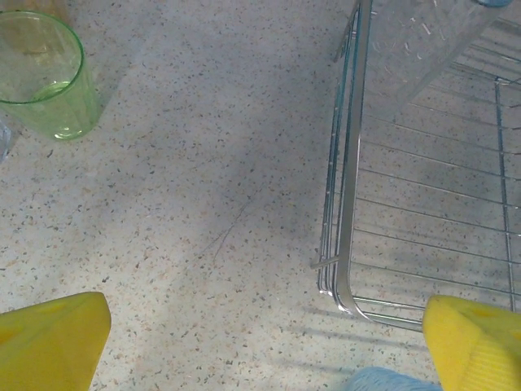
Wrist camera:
**If this photo were printed on thin paper and viewed through the back against a light, would the green cup @ [45, 73] appear to the right or left of the translucent cup @ [415, 49]?
Options: right | left**
right

**If x-coordinates increased from the right edge toward the left edge, would the translucent cup @ [415, 49] have a lower x-coordinate than the green cup @ [45, 73]?
Options: no | yes**
yes

